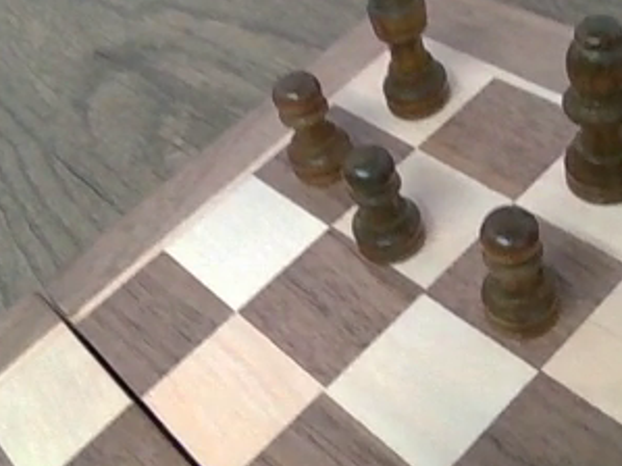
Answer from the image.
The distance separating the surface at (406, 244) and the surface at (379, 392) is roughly 1.3 in.
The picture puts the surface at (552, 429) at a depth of 5.7 in.
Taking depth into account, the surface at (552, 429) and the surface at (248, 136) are 4.5 in apart.
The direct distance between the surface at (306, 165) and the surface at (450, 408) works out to 2.8 in.
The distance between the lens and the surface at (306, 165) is 7.8 in.
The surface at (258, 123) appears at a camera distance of 8.8 in.
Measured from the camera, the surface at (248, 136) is 8.7 in away.
